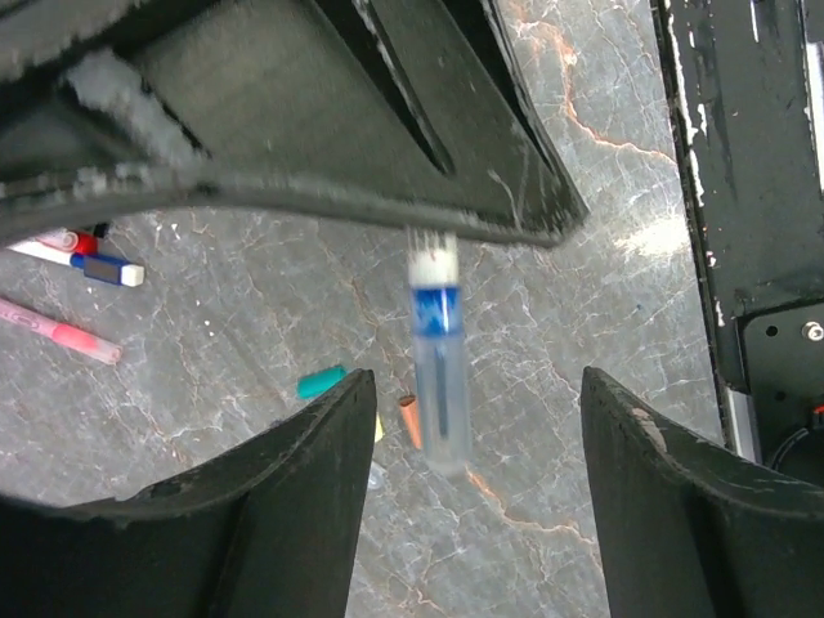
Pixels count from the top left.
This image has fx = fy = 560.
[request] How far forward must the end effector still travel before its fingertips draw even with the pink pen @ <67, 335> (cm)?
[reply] Looks like 12.9 centimeters.
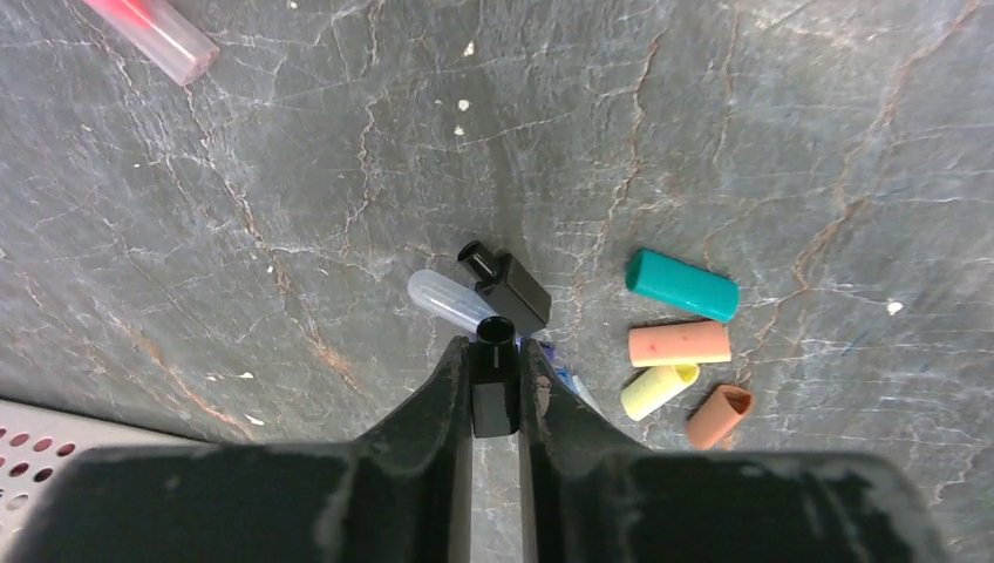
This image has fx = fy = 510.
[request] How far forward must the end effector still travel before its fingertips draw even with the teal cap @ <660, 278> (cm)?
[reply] Looks like 1.0 centimeters.
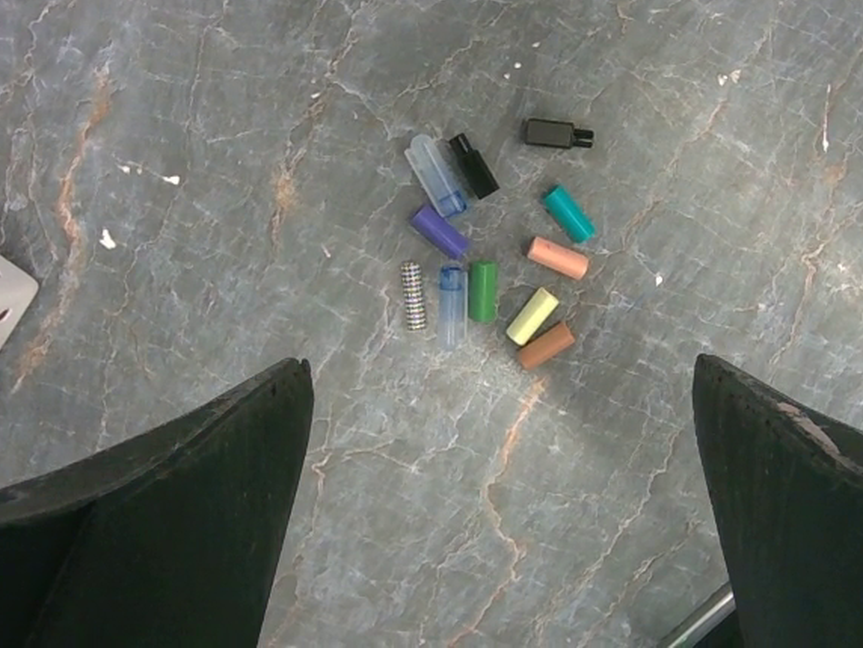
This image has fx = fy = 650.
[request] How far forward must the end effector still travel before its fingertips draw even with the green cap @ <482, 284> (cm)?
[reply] Looks like 13.5 centimeters.
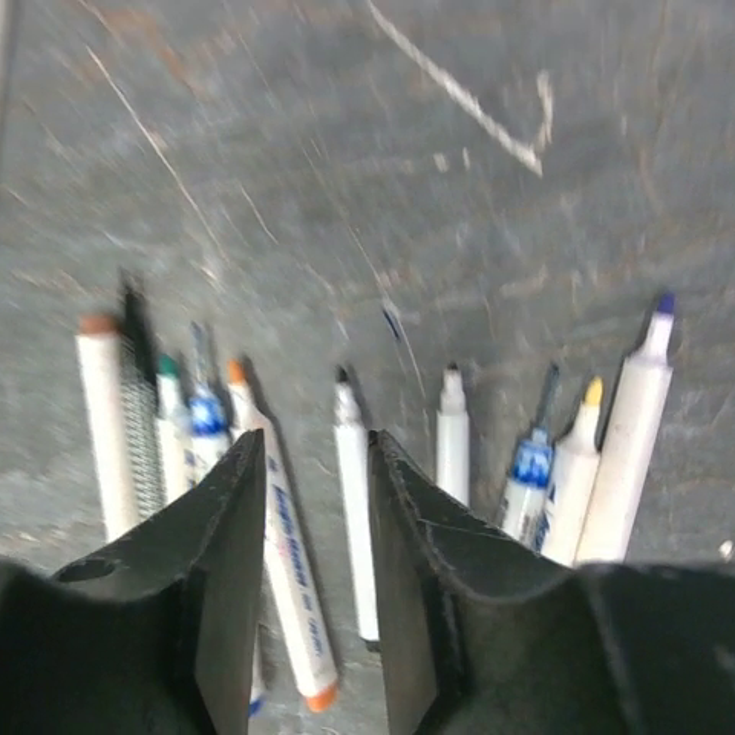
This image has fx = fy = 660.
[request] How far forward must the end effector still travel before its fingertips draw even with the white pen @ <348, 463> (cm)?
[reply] Looks like 2.5 centimeters.
